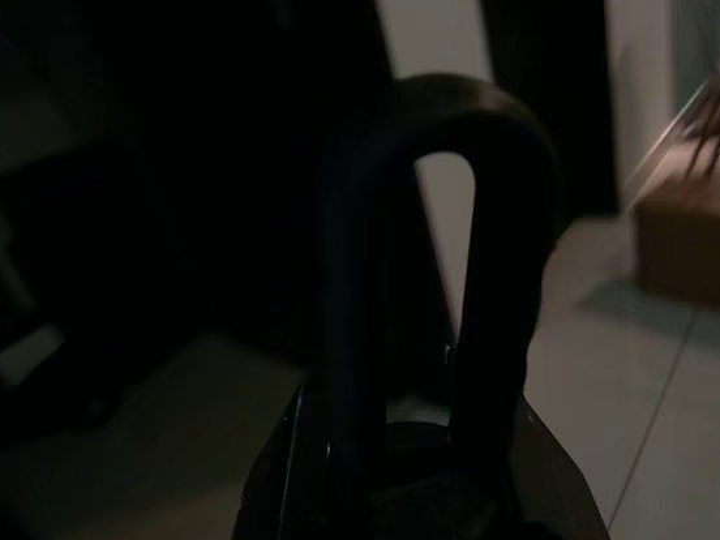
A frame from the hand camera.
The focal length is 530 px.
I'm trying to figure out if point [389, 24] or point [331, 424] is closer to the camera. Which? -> point [331, 424]
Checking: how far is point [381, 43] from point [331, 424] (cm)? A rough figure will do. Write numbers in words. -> eighty-six centimetres
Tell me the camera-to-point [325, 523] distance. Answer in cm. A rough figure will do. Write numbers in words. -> seven centimetres
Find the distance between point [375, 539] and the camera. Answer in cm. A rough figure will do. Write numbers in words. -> seven centimetres
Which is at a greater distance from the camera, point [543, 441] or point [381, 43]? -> point [381, 43]
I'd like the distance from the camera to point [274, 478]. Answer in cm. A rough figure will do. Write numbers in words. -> seven centimetres
